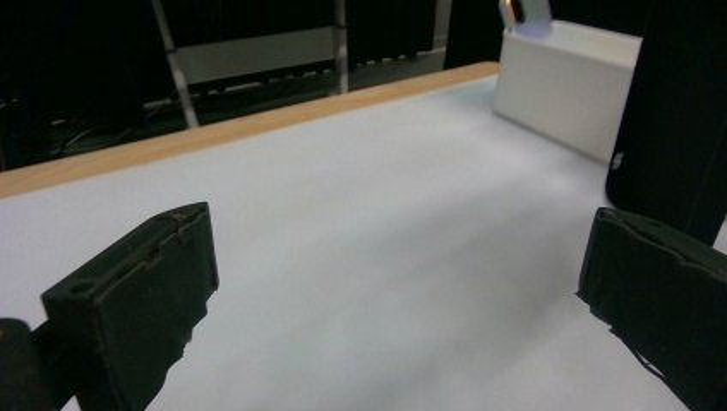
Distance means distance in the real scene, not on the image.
Length of the straight line joining the spot at (304, 268) and the spot at (139, 112)? Answer in a sentence.
That's roughly 156.6cm.
Length of the straight line joining the spot at (494, 278) and the spot at (427, 259)? Answer in a sentence.
That's roughly 4.7cm.
Length of the straight line joining the spot at (144, 382) and the spot at (559, 256)? Answer in a sentence.
That's roughly 27.6cm.
